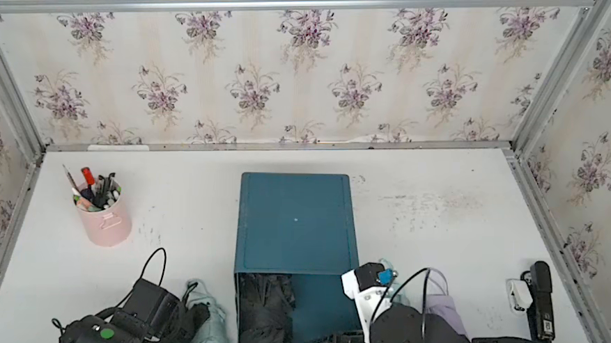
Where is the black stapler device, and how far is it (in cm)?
(531, 294), 93.9 cm
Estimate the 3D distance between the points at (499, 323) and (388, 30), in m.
0.616
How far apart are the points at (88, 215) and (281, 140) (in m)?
0.512
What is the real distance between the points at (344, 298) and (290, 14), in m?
0.641
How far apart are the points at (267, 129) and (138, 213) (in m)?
0.370
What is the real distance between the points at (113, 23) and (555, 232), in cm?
105.5
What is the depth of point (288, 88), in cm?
115.6
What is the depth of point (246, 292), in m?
0.754
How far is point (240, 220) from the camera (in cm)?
81.4
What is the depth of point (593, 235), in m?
1.044
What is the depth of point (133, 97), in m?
1.161
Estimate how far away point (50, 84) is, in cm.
113.5
